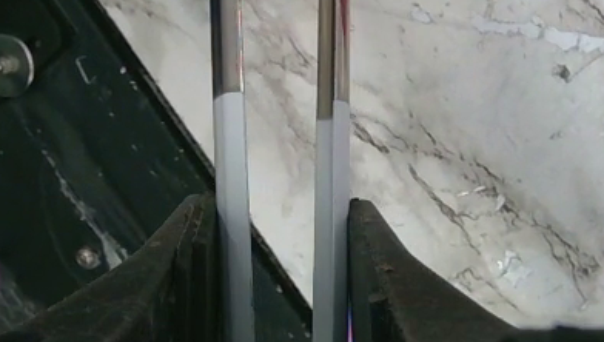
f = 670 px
In the comparison between point column 197, row 248 and point column 342, row 45, the closer to the camera is point column 197, row 248.
In terms of distance to the camera, between point column 461, row 338 and point column 509, row 107 the larger belongs to point column 509, row 107.
Of point column 227, row 159 and point column 467, row 271, the camera is farther from point column 467, row 271.
